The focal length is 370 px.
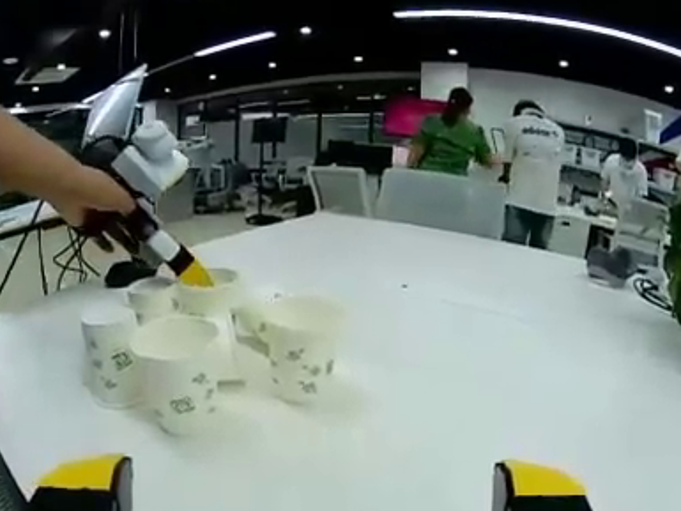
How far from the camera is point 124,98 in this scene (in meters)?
0.585

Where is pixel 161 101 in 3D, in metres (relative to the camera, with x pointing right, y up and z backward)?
(-2.641, 2.404, -4.886)

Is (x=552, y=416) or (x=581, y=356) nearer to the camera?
(x=552, y=416)

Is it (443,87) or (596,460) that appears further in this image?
(443,87)

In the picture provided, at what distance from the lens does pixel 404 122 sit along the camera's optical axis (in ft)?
9.516

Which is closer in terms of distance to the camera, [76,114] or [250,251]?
[250,251]

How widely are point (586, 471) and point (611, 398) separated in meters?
0.143

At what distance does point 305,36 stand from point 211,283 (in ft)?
14.521

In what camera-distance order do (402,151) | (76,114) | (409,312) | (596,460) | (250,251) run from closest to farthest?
1. (596,460)
2. (409,312)
3. (250,251)
4. (402,151)
5. (76,114)

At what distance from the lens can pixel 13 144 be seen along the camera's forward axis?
24.2 cm

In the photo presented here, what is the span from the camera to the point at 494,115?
14.684 ft

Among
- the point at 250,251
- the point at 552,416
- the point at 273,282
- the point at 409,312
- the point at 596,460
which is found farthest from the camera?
the point at 250,251

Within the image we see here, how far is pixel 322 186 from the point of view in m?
2.229

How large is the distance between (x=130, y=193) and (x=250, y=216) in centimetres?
461.2

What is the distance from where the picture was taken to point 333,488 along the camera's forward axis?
22.7cm

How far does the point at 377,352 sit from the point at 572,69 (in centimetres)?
525.7

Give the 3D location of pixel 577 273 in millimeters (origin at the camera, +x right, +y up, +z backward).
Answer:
(614, -33, -828)

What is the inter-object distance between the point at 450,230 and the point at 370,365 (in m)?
0.877

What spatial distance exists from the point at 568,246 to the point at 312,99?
4.061 metres

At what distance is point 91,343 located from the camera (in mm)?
271

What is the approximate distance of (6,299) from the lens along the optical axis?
6.595 ft

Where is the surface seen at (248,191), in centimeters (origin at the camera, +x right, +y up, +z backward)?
(-128.8, 91.4, -514.7)

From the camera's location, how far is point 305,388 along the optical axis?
1.052ft
